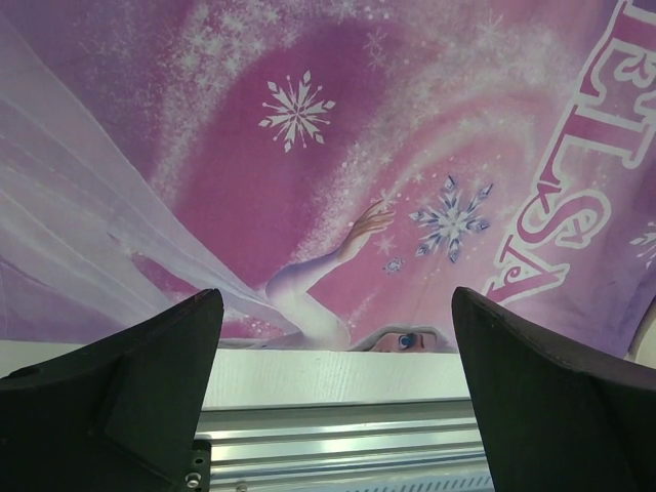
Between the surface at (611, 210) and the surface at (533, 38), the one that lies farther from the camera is the surface at (611, 210).
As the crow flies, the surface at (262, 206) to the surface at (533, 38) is 0.19 m.
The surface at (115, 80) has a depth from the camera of 0.20 m.
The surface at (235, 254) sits 0.27 m from the camera.
